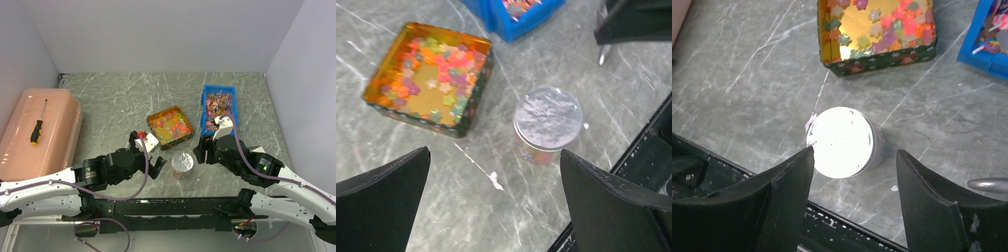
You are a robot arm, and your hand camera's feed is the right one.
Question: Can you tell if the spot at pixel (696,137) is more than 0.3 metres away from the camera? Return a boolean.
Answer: True

